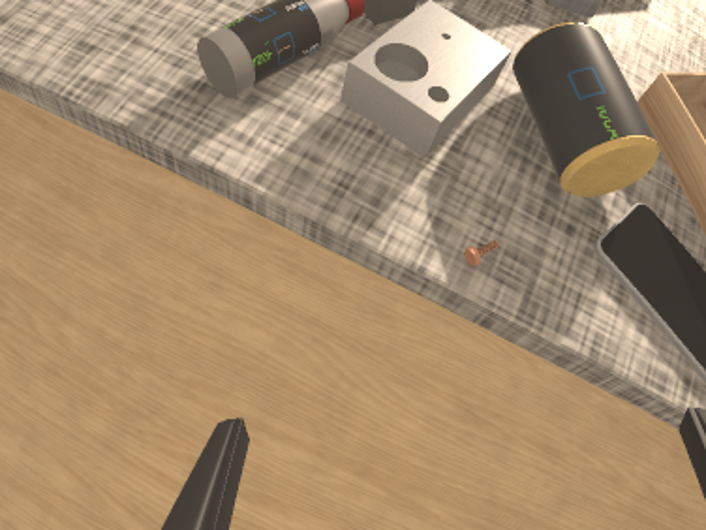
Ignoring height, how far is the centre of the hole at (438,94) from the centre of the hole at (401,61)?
3.4 centimeters

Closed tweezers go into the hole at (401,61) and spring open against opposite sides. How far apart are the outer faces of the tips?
3.7 centimeters

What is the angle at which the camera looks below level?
64°

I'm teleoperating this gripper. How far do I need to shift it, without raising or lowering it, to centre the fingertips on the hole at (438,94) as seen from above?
24.4 centimeters

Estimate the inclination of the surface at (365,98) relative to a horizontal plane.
90°

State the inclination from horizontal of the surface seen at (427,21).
0°

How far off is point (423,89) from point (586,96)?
10.6 centimeters

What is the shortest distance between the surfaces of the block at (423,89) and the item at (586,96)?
0.5 centimeters

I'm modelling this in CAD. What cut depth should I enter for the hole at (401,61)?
1.8 centimeters

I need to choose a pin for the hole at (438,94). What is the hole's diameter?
1.4 centimeters

